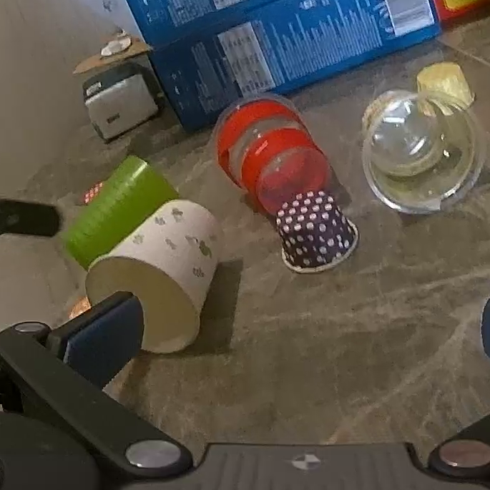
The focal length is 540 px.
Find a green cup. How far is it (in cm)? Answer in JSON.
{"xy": [134, 189], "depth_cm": 36.2}
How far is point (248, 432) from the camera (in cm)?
23.3
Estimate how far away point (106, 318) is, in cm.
10.9
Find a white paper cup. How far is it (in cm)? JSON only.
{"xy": [167, 260], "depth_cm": 28.0}
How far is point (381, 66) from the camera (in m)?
0.56
